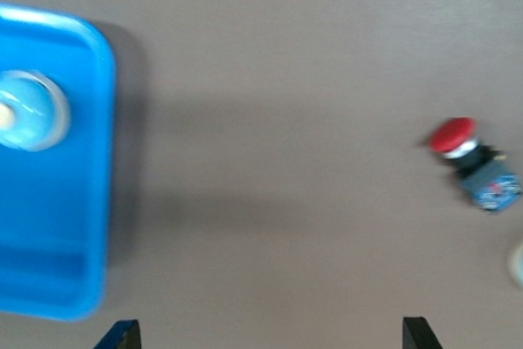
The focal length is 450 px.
What planar nudge makes the fingers point straight at the pale blue bell seen at 21,109? Use a full sentence.
Answer: The sideways and vertical offset from the gripper's axis to the pale blue bell seen at 21,109 is 20.4 cm to the left and 8.1 cm up.
How far do I shift left or right to line up with the tray seen at 0,266? Use a full sentence.
Answer: I need to move sideways to line up with the tray seen at 0,266, and the move is 27.0 cm to the left.
I'd like the distance from the camera to the pale blue bell seen at 21,109. Use a full sentence.
Answer: From the lens, the pale blue bell seen at 21,109 is about 34.1 cm away.
depth from camera for the tray seen at 0,266
Use a full sentence.
Answer: The picture puts the tray seen at 0,266 at a depth of 41.4 cm.
